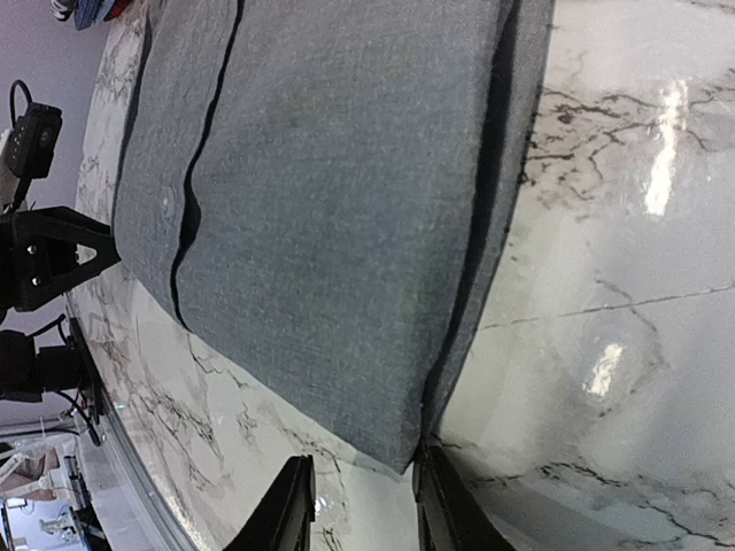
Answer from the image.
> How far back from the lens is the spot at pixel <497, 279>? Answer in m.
0.084
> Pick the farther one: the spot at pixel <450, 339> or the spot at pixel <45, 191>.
spot at pixel <45, 191>
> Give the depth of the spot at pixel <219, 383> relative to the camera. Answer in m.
0.168
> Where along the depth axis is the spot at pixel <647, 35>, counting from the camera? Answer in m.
0.058
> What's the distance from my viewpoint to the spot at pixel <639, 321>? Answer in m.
0.064
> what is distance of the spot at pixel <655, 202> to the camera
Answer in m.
0.061
